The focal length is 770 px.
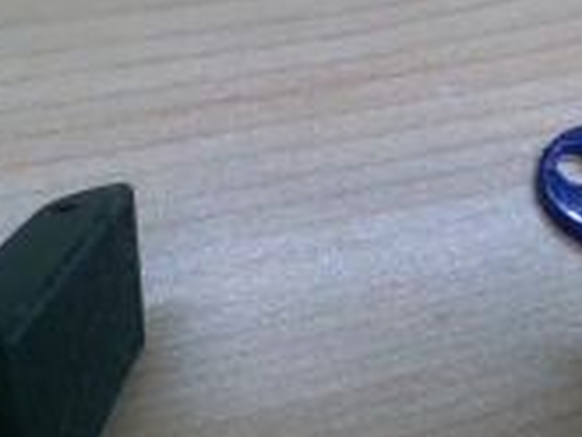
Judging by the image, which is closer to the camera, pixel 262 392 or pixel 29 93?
pixel 262 392

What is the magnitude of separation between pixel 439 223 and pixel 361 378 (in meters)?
0.03

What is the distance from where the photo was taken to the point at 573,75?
0.432ft

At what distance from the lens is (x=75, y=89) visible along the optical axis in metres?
0.13

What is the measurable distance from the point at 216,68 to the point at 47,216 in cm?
5.3

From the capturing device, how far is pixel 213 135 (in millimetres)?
125

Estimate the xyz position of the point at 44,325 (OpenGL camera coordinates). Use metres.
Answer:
(-0.022, -0.010, -0.070)

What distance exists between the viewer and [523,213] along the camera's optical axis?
12.0 centimetres

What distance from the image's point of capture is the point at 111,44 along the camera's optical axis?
0.13 meters

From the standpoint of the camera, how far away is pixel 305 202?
0.393ft

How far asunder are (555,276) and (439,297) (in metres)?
0.02

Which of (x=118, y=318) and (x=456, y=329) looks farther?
(x=456, y=329)

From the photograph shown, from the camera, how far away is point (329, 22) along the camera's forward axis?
0.444ft

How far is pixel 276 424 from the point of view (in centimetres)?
10.5

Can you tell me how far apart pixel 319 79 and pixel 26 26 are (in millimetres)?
51

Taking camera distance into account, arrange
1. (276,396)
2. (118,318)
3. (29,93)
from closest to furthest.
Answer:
(118,318) → (276,396) → (29,93)

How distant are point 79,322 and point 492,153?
0.246 feet

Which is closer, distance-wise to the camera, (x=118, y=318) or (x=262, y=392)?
(x=118, y=318)

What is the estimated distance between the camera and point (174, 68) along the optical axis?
13.0 cm

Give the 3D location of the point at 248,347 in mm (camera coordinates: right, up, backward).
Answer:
(-6, -18, -110)

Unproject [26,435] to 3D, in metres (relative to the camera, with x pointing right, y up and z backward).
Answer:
(-0.022, -0.018, -0.067)

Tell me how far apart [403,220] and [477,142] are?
2.0 cm

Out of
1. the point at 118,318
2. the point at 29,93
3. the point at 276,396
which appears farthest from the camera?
the point at 29,93
